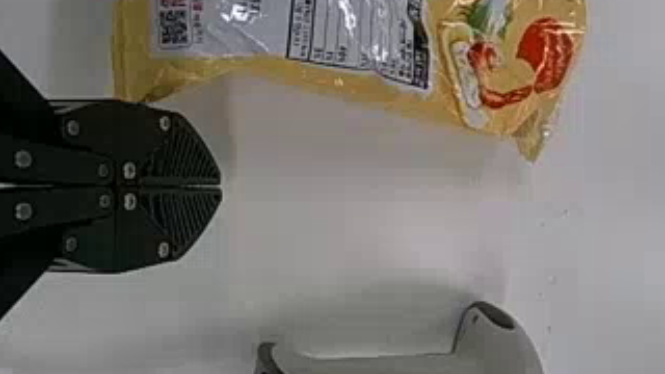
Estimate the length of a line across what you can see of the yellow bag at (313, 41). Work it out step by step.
Physical size ~ 21.7 cm
Edges: (115, 37), (576, 48)
Apparent size = sqrt((576 - 115)**2 + (48 - 37)**2) = 461 px
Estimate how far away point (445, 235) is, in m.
0.284
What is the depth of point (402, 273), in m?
0.271
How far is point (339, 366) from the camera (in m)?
0.218
